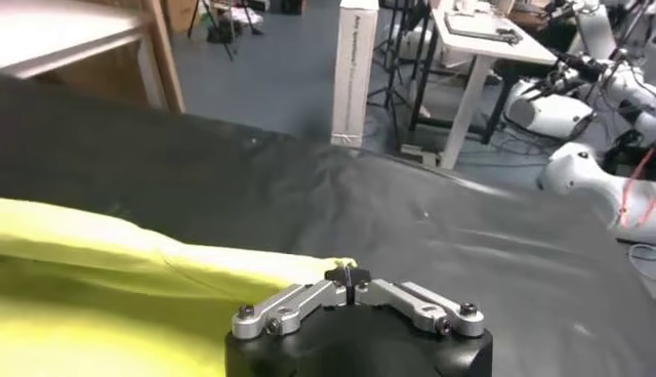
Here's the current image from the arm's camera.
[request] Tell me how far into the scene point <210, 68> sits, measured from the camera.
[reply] About 2872 millimeters.
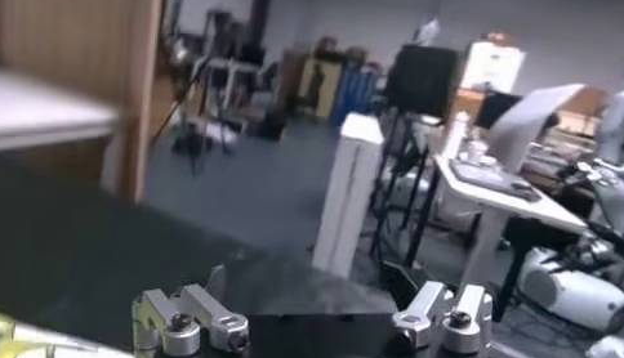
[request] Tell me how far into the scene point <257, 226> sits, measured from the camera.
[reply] About 2661 millimeters.
